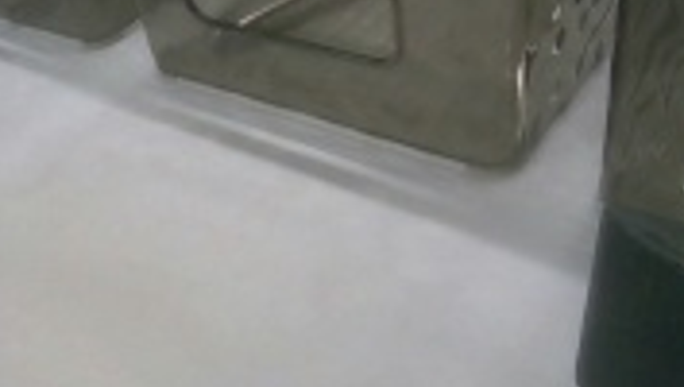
1. Who's closer to the camera, the spot at pixel column 492, row 5 or the spot at pixel column 345, row 90?
spot at pixel column 492, row 5
2. What is the distance between the camera and the spot at pixel column 527, row 230, in inches?
9.6
3. Camera-to-spot at pixel column 141, row 323 range, in inches?
9.1
4. Depth reading at the spot at pixel column 32, row 75, in inches?
13.3
